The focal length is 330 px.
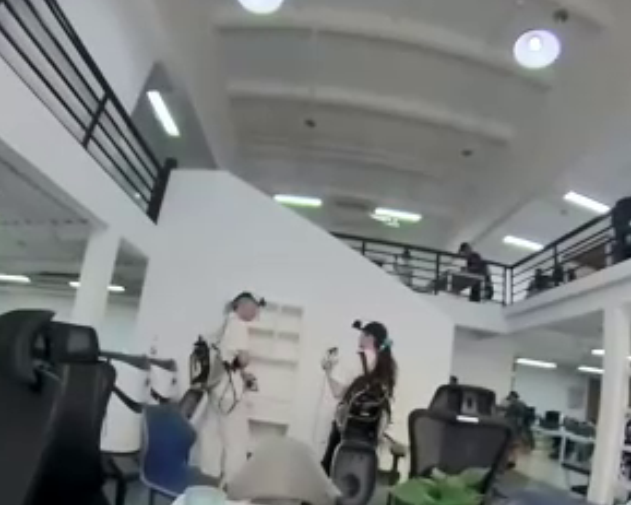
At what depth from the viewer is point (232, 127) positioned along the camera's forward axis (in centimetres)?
637.5

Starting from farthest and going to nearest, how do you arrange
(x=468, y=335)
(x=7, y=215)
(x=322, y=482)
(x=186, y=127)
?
(x=468, y=335), (x=186, y=127), (x=7, y=215), (x=322, y=482)

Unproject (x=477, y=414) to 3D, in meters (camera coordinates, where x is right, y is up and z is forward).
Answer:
(0.715, -0.659, 1.225)

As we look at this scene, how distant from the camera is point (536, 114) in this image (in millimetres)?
5330

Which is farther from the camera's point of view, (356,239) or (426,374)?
(356,239)

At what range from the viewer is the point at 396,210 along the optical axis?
7.983m

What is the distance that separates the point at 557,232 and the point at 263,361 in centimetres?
757.9

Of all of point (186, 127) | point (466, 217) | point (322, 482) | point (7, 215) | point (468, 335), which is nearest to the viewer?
point (322, 482)

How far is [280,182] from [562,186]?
591.4 cm

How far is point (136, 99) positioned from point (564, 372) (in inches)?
390.77

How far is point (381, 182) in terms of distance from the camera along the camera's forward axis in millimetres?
7465

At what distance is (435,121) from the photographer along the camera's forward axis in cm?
595.6

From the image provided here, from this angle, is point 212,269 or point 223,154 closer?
point 212,269

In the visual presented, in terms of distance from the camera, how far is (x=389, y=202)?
794.1cm

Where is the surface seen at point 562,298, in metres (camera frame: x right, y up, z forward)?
(3.493, -0.450, 4.104)

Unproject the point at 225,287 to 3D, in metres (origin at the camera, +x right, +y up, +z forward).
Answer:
(-1.008, -0.368, 3.657)

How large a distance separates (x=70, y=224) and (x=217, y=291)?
2.027 meters

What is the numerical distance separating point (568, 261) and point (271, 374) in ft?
15.257

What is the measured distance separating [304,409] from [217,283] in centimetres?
173.0

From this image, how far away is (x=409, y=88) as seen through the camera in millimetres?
5488

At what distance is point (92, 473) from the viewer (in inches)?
37.40

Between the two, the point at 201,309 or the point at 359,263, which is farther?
the point at 359,263

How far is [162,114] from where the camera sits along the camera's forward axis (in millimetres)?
5477
